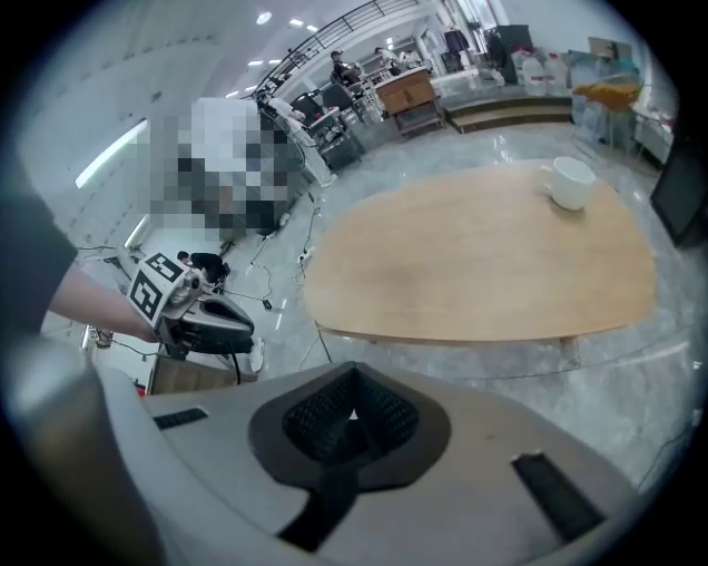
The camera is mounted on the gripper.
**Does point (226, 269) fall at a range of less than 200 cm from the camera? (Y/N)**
N

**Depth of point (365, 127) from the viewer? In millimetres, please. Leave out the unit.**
1943

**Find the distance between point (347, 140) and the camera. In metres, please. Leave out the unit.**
2.035

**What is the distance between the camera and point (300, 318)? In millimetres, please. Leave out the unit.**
1282

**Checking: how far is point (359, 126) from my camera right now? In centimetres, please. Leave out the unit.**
195.6

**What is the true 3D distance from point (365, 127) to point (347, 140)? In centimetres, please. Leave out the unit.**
35.1

